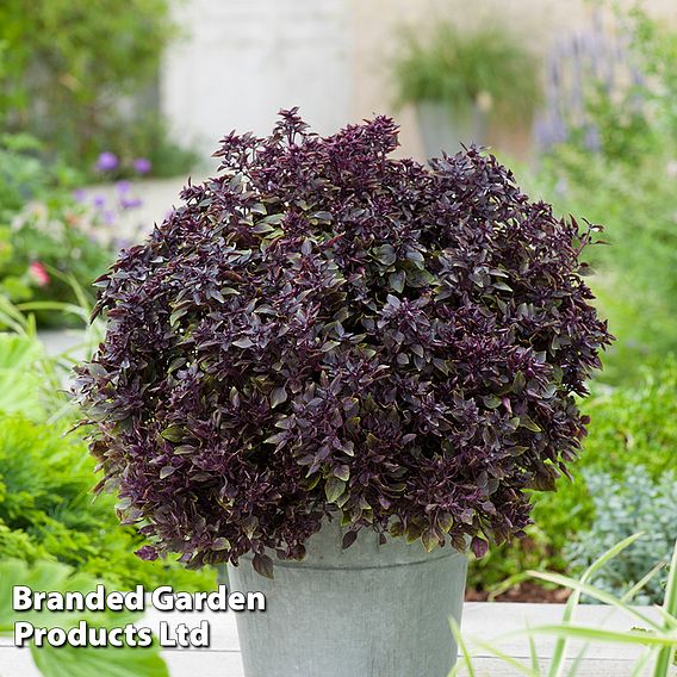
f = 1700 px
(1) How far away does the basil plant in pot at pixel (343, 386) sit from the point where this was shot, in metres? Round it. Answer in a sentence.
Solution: That's 1.2 m.
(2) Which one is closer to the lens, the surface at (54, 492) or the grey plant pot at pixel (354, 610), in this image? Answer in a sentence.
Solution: The nearer one is the grey plant pot at pixel (354, 610).
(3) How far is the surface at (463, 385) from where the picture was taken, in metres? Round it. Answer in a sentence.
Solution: It's about 1.2 m away.
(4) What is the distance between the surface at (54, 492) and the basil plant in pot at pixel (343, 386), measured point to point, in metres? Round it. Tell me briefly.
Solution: Approximately 0.5 m.
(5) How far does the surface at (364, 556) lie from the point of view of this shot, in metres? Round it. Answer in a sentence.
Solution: It's about 1.3 m away.
